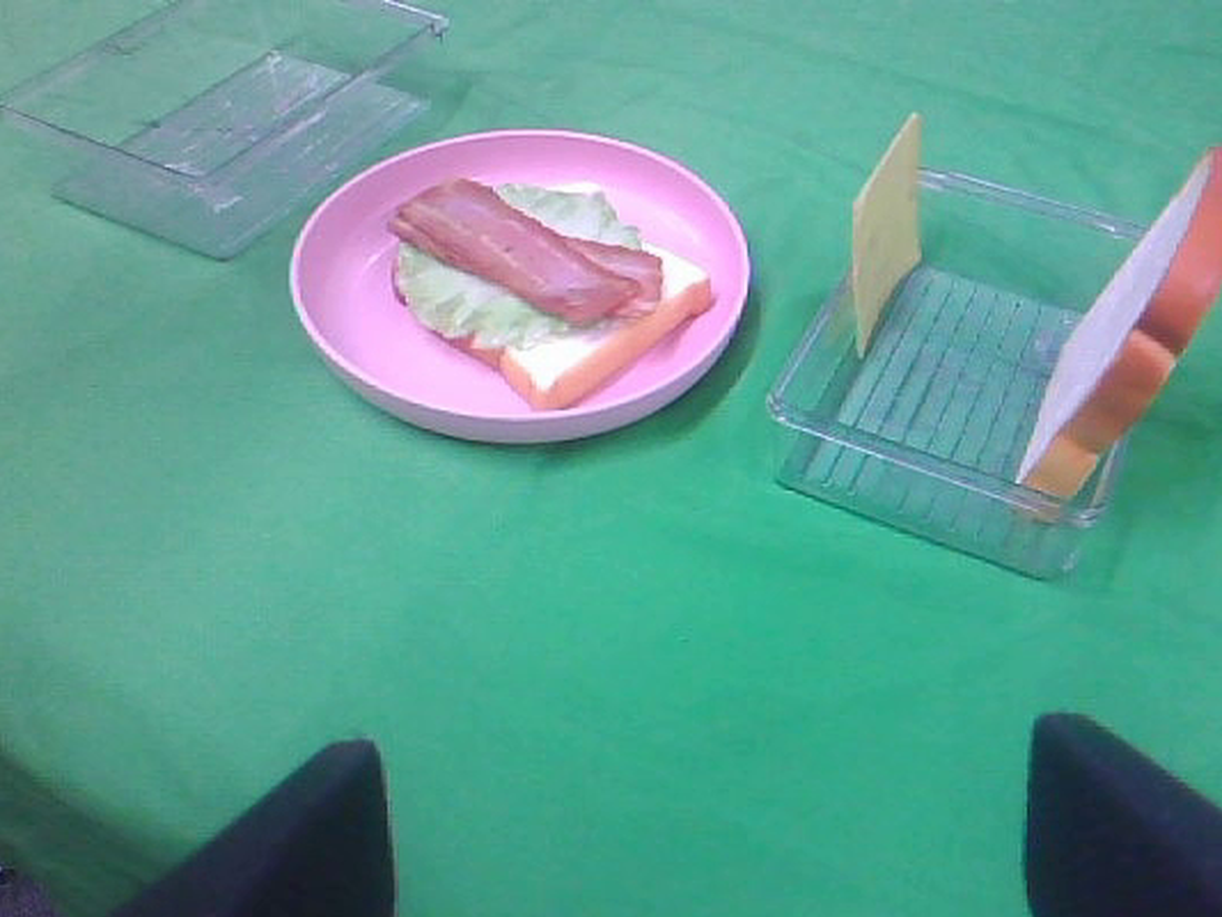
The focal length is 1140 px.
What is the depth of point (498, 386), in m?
0.501
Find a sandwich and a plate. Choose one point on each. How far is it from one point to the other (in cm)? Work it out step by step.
Sandwich: at (526, 276), depth ≈ 50.7 cm
Plate: at (400, 365), depth ≈ 50.5 cm
Difference across the image ≈ 6.8 cm
Depth difference = 50.7 − 50.5 = 0.2 cm
Distance = √(difference across the image² + depth difference²) = √(6.8² + 0.2²) = 6.8 cm
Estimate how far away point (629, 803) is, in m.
0.381
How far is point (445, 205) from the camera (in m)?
0.538
